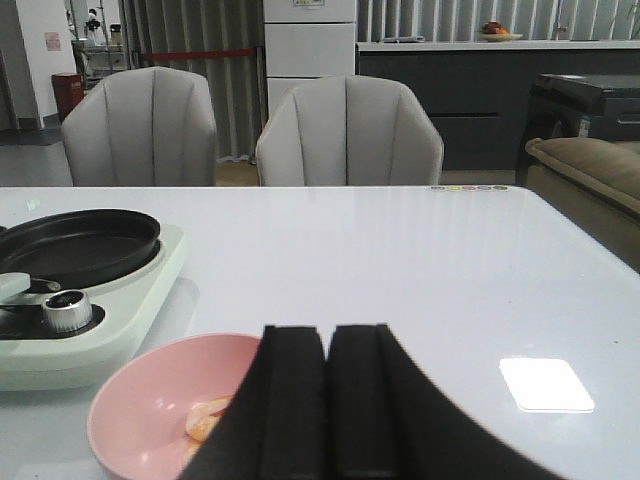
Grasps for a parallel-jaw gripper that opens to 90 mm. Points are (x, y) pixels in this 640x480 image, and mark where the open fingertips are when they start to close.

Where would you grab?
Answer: [[28, 327], [106, 307]]

